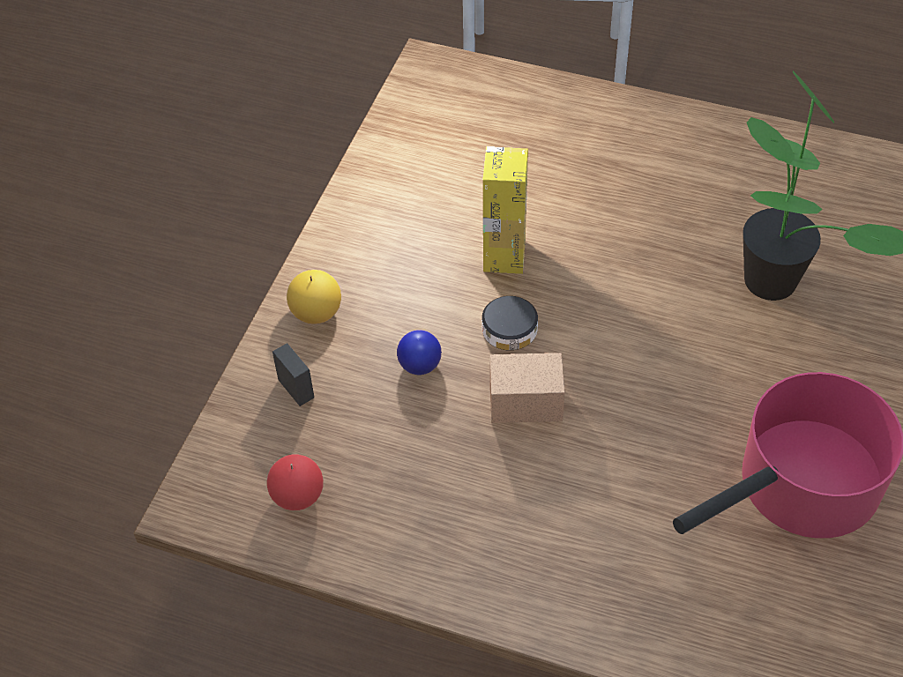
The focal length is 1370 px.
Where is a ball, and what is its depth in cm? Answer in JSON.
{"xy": [419, 352], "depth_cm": 199.8}
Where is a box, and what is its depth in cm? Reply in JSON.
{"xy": [526, 388], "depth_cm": 193.9}
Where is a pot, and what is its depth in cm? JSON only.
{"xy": [816, 454], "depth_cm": 194.2}
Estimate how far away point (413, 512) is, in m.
1.90
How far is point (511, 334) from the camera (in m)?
2.05
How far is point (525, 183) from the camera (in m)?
2.00
